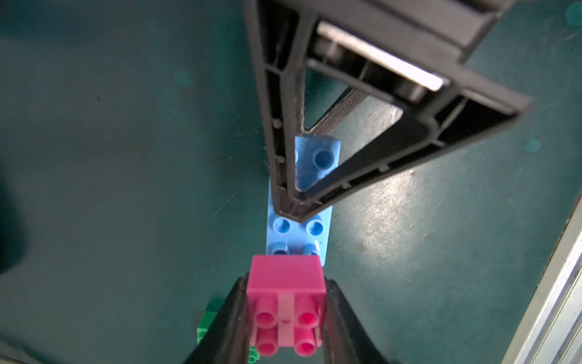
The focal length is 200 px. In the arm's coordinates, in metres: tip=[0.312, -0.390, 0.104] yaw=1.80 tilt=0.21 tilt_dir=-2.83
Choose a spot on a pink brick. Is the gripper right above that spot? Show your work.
Pink brick: pixel (286, 303)
Where the gripper would land: (289, 292)
Offset right in the picture ≈ -0.001 m
Offset up in the picture ≈ 0.006 m, ignoring height (the point only appears below the landing spot because of the viewpoint)
Picture right, in the arm's axes = (cos(yaw), sin(yaw)) = (cos(1.80), sin(1.80)) = (-0.227, 0.974)
Picture up, in the arm's axes = (-sin(yaw), cos(yaw)) = (-0.974, -0.227)
Move = offset right × picture right + offset up × picture up = -0.001 × (-0.227, 0.974) + 0.006 × (-0.974, -0.227) = (-0.006, -0.002) m
Target = tip + move = (0.312, -0.390) + (-0.006, -0.002) = (0.306, -0.392) m
Length of the move = √((-0.006)² + (-0.002)²) = 0.006 m
Lined up (within 0.02 m)? 0.006 < 0.02, so yes
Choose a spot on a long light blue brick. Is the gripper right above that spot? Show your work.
Long light blue brick: pixel (298, 233)
Where the gripper would land: (289, 292)
Offset right in the picture ≈ 0.004 m
Offset up in the picture ≈ 0.018 m
Picture right, in the arm's axes = (cos(yaw), sin(yaw)) = (cos(1.80), sin(1.80)) = (-0.227, 0.974)
Picture up, in the arm's axes = (-sin(yaw), cos(yaw)) = (-0.974, -0.227)
Move = offset right × picture right + offset up × picture up = 0.004 × (-0.227, 0.974) + 0.018 × (-0.974, -0.227) = (-0.018, 0.000) m
Target = tip + move = (0.312, -0.390) + (-0.018, 0.000) = (0.294, -0.390) m
Length of the move = √((-0.018)² + 0.000²) = 0.018 m
Lined up (within 0.02 m)? 0.018 < 0.02, so yes
